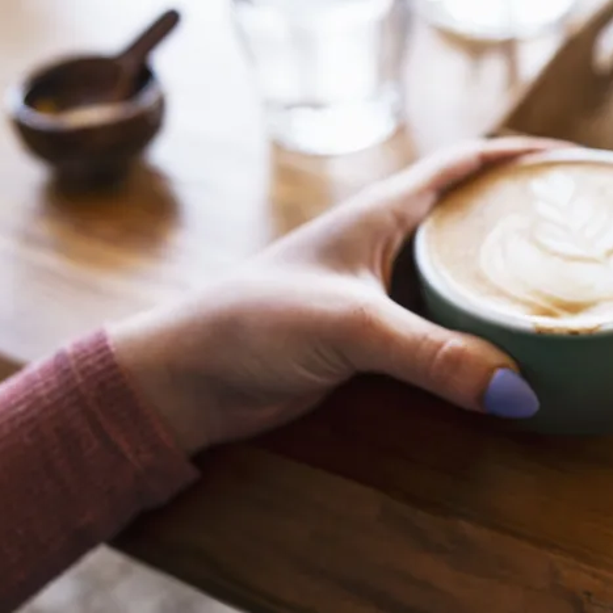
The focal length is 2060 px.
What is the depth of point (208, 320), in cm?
68.1
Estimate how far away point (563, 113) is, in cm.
82.9
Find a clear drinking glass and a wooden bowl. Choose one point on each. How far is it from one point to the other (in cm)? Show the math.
Clear drinking glass: at (322, 15), depth ≈ 82.4 cm
Wooden bowl: at (85, 125), depth ≈ 79.6 cm
Gap across the image ≈ 9.9 cm
Depth gap = 82.4 − 79.6 = 2.8 cm
Total distance = √(gap across the image² + depth gap²) = √(9.9² + 2.8²) = 10.3 cm
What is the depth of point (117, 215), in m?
0.80
